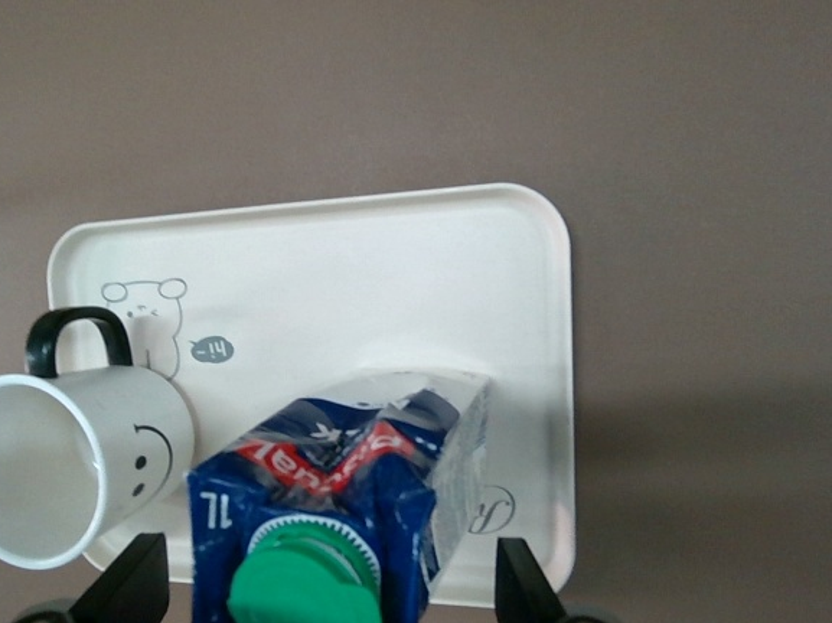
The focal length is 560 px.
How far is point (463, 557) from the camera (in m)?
0.31
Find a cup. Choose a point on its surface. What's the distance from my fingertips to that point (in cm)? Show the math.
Where the fingertips would meet: at (337, 551), depth ≈ 16.4 cm
Cup: at (55, 454), depth ≈ 33.7 cm
Forward = object depth - fingertip depth = 33.7 - 16.4 = 17.3 cm
Right of the fingertips ≈ -18.3 cm
Down from the fingertips ≈ 0.5 cm
Straight-line distance = √(forward² + right² + down²) = √(17.3² + (-18.3)² + 0.5²) = 25.2 cm
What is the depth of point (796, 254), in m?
0.26
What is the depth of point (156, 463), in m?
0.30
